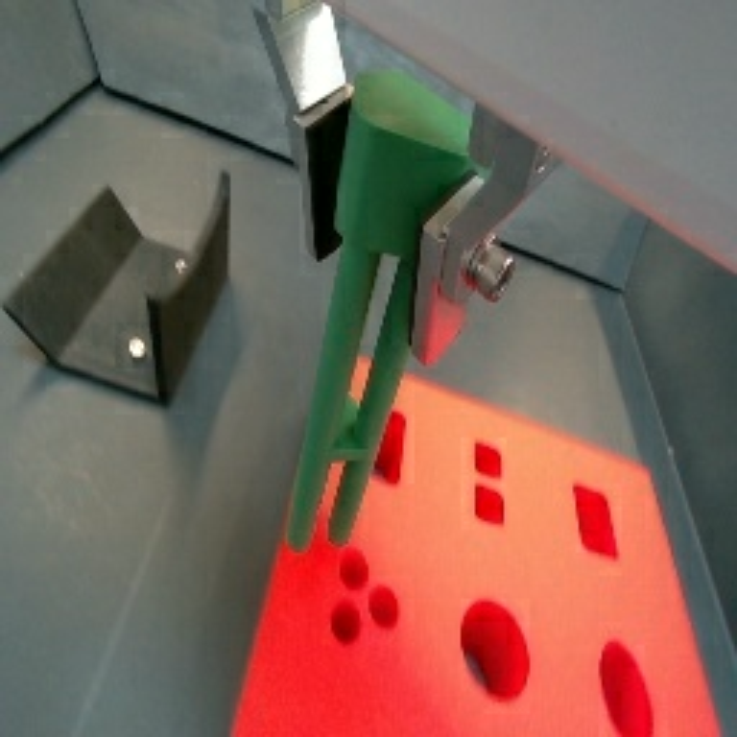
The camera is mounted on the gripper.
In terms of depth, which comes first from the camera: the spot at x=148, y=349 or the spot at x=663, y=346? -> The spot at x=148, y=349.
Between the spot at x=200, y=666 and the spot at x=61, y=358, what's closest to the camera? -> The spot at x=200, y=666.
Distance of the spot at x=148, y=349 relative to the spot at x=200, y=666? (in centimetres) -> 17.1 centimetres.
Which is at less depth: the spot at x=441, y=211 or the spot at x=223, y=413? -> The spot at x=441, y=211.
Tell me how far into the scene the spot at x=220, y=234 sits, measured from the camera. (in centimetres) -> 34.8 centimetres.
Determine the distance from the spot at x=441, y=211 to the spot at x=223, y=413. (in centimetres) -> 24.2 centimetres.
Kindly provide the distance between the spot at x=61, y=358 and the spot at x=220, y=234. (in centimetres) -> 12.7 centimetres.
